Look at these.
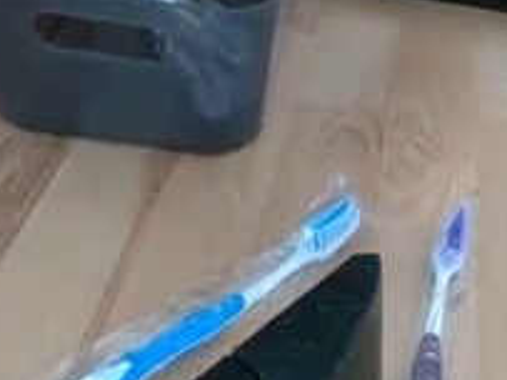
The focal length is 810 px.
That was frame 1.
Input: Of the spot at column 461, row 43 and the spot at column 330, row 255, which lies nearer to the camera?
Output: the spot at column 330, row 255
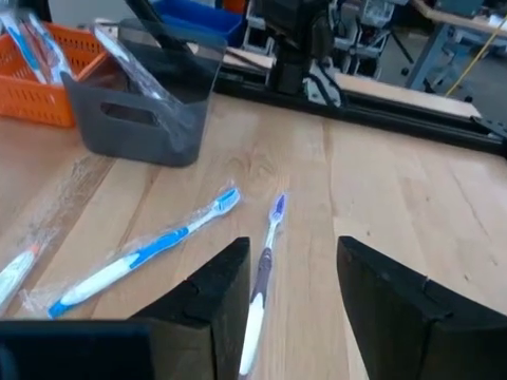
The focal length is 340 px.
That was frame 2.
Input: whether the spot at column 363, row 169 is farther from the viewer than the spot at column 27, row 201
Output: yes
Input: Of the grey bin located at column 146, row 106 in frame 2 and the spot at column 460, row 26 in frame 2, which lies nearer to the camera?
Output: the grey bin located at column 146, row 106 in frame 2
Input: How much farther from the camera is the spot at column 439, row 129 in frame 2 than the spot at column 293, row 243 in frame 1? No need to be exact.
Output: 19cm
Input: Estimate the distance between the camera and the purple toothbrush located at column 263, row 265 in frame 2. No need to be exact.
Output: 29cm
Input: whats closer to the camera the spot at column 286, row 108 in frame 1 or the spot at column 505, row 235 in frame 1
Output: the spot at column 505, row 235 in frame 1
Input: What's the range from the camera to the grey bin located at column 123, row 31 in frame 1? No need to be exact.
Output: 34cm
